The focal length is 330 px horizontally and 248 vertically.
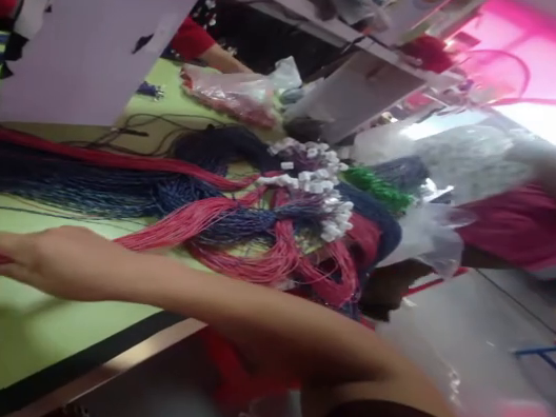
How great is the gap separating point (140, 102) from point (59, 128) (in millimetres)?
300

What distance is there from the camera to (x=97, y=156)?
451 mm

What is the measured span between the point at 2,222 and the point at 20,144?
17.2 centimetres

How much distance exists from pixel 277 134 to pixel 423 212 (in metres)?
0.621

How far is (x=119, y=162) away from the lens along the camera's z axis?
1.570ft

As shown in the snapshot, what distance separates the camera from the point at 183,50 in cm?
112.3

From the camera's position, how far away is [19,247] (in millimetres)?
181

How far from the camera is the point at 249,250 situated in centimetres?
57.7

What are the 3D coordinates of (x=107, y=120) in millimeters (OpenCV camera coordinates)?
(-288, -213, 543)

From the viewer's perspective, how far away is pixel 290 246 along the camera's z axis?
64.5 cm

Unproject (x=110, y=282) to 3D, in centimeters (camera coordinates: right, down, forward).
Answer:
(-10.5, 6.6, 20.1)

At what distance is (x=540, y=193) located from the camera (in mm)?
1621

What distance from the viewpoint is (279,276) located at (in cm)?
56.8

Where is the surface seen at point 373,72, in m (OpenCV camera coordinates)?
(0.246, -0.519, 1.173)

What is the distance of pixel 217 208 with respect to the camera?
0.495 meters
